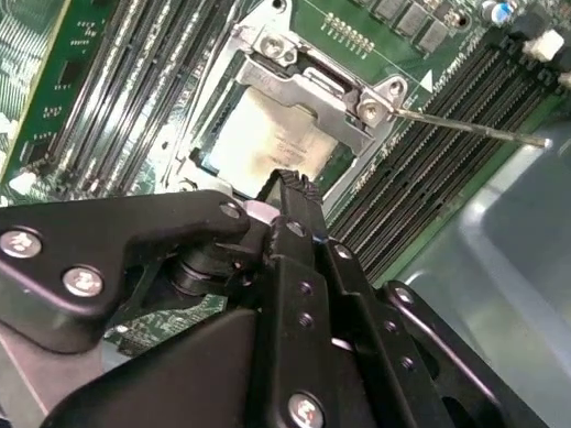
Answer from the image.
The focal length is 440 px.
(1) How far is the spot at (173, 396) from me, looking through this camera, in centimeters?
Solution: around 6.1 centimeters
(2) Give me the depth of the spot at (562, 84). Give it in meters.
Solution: around 0.169 meters
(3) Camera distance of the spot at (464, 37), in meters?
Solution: around 0.171 meters
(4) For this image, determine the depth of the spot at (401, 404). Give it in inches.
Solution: around 2.9 inches
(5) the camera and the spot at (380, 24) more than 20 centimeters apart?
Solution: no
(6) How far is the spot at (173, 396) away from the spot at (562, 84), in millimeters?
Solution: around 178 millimeters
